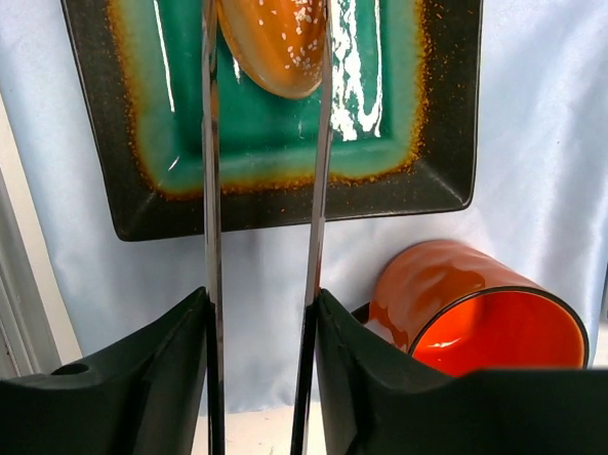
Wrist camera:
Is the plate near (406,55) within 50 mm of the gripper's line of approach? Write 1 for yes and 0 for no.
0
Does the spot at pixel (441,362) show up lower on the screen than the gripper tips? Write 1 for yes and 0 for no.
1
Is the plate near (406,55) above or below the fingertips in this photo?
above
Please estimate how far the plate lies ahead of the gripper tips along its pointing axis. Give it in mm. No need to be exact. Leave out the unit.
135
